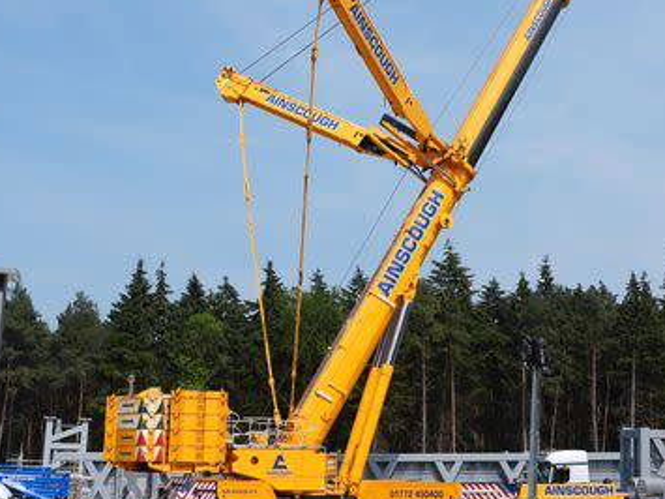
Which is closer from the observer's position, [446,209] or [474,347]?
[446,209]

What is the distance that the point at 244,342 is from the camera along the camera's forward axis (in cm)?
8072

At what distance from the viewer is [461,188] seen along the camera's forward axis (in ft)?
96.8

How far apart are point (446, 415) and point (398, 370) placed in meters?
6.90

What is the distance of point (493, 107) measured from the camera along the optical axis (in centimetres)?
2960

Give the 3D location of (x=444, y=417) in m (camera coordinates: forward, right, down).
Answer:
(77.76, 8.45, 12.40)

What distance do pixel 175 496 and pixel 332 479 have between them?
4164 mm

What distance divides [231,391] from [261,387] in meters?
2.32

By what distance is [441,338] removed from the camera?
73.3 meters

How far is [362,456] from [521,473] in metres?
6.68

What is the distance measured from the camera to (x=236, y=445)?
91.5 feet

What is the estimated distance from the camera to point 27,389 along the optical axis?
3207 inches

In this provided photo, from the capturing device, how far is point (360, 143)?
28714 mm

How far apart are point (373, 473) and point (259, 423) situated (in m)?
5.29

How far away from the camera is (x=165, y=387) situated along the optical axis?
245ft

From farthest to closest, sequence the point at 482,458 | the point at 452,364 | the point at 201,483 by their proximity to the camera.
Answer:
the point at 452,364, the point at 482,458, the point at 201,483

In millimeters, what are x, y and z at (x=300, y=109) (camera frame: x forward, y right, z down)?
(27997, -863, -3842)

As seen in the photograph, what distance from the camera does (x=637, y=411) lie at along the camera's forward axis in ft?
264

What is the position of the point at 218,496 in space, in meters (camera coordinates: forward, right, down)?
(26.73, -2.86, 6.17)

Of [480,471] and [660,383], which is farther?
[660,383]

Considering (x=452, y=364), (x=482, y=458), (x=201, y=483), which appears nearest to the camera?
(x=201, y=483)

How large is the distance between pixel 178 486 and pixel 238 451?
1752mm

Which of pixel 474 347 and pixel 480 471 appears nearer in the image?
pixel 480 471
